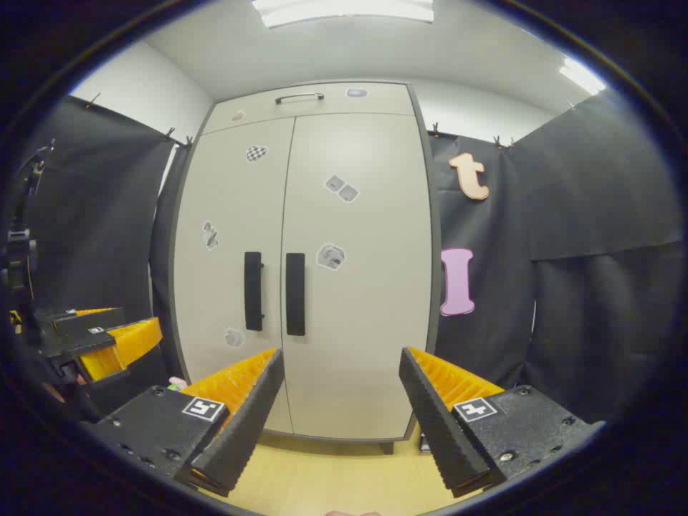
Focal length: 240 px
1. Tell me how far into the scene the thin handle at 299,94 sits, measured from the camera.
Somewhere near 40.1 centimeters.
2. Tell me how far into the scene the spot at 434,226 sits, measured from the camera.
Somewhere near 35.9 centimeters.
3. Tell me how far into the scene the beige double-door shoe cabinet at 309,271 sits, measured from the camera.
Somewhere near 37.3 centimeters.
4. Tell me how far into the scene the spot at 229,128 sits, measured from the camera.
Somewhere near 40.8 centimeters.
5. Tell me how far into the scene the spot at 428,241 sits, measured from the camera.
Somewhere near 36.1 centimeters.
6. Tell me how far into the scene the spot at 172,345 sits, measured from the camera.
Somewhere near 93.5 centimeters.
